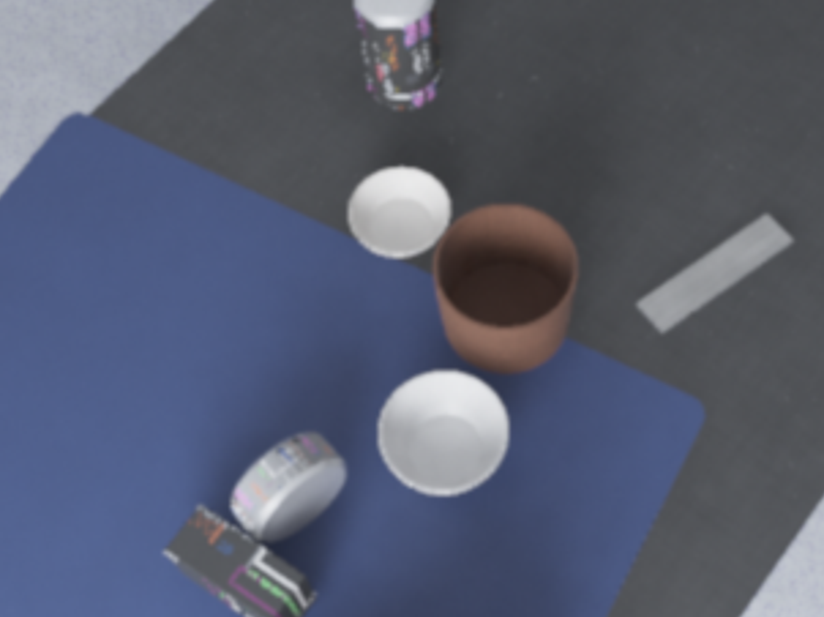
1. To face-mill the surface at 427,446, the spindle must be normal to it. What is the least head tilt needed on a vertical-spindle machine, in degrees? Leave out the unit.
1
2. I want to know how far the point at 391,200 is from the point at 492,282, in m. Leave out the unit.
0.12
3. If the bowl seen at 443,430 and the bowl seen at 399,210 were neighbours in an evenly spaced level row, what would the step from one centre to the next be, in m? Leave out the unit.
0.21
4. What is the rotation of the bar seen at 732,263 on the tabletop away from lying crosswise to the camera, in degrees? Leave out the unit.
35
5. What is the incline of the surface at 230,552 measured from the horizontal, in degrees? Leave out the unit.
0
